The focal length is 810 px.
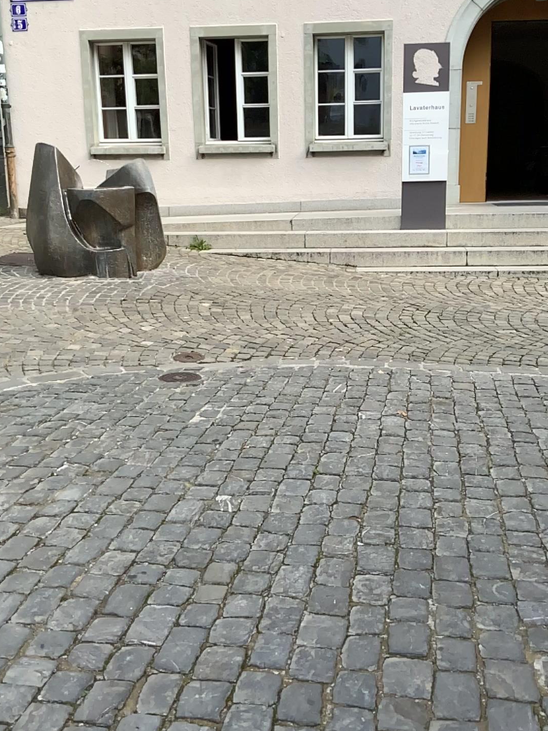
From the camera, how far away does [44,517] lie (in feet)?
9.98

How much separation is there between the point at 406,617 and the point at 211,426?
6.09 ft

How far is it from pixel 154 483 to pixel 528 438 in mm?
1811

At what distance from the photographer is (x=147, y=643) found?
228 centimetres

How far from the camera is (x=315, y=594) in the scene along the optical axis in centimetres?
252

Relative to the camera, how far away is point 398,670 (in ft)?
7.08

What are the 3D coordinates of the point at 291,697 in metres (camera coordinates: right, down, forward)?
(0.05, 0.83, 2.06)

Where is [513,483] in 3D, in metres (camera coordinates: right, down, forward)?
(1.00, 0.49, 3.36)

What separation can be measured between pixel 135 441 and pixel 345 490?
1.11m

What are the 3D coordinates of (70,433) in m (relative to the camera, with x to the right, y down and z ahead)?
(-0.98, 0.33, 3.95)

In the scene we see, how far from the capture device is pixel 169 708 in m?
2.03

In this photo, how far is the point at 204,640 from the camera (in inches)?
90.1

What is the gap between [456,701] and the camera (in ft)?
6.70

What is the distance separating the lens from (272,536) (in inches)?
114

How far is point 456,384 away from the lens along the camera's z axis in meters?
4.73
